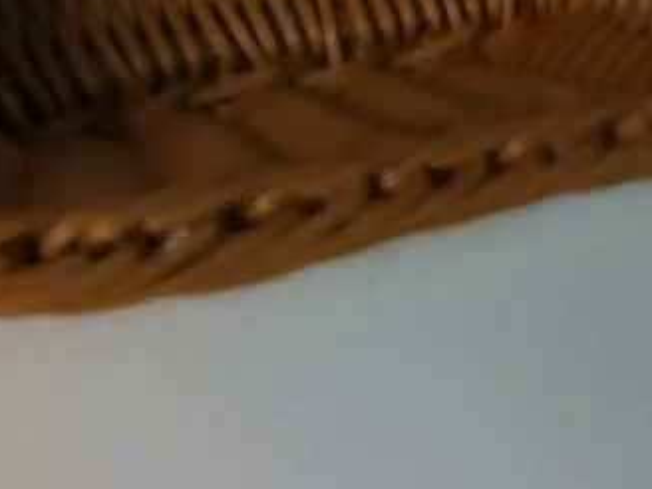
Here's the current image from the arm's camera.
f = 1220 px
Tell me the distance from the camera to the spot at [273, 424]. (Unit: inches) Leave out the unit.
Answer: 10.3
depth from camera for the spot at [86, 388]
(Unit: inches) Leave out the unit.
Answer: 9.8
What's the distance to the spot at [291, 478] from the camera position in inches? Leave out the unit.
Answer: 10.3
Tell me the distance from the camera to the spot at [398, 279]. (Unit: inches) Leave out the unit.
Answer: 10.7
distance from camera to the spot at [631, 207] in inches? Leave out the unit.
Answer: 11.6
Work out how far the spot at [388, 382] is from the spot at [86, 388]. (Unit: inches) Leave out the unit.
Answer: 2.6
Does the spot at [398, 336] fall at a range of less than 5 inches from the camera? Reply YES or NO.
Answer: NO.
